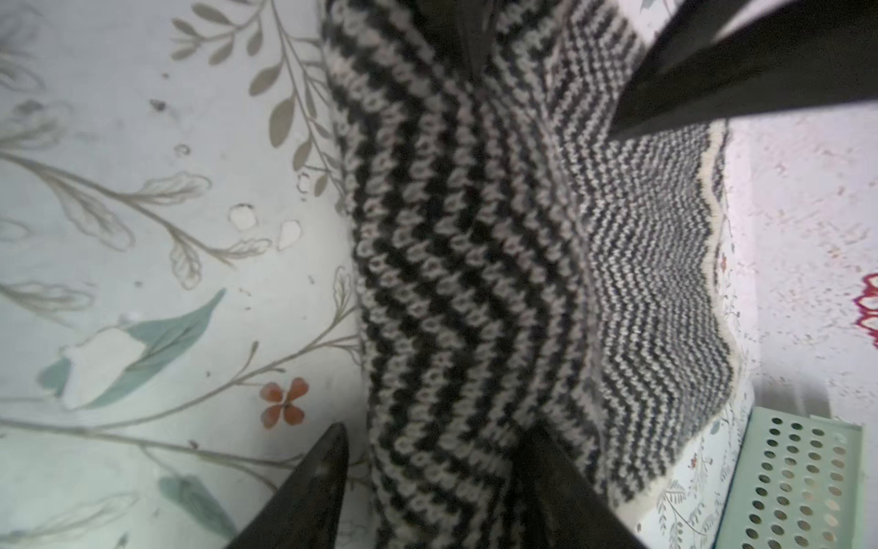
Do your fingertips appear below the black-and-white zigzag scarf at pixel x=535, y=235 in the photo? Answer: Yes.
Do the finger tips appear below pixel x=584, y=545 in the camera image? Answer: No.
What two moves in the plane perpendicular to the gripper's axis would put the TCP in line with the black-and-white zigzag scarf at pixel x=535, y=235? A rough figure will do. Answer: The in-plane displacement from the gripper axis to the black-and-white zigzag scarf at pixel x=535, y=235 amounts to 3 cm to the right and 5 cm up.
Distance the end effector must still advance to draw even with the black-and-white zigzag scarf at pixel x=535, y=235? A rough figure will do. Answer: Around 3 cm to go.
